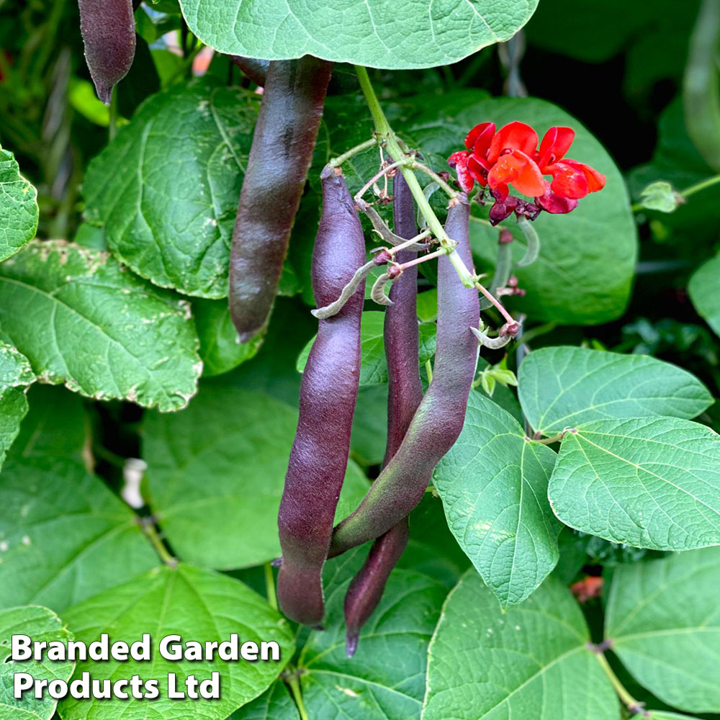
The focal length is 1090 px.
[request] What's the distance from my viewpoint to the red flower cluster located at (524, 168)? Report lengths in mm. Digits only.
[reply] 404
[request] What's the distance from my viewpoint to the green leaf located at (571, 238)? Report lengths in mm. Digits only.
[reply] 543
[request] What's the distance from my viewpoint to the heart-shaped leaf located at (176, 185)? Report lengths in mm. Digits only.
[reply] 490
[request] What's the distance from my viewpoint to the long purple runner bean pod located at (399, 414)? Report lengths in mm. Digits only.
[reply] 417
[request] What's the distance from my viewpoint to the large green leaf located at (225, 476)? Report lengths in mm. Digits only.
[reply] 576
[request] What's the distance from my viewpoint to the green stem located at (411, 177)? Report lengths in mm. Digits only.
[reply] 405
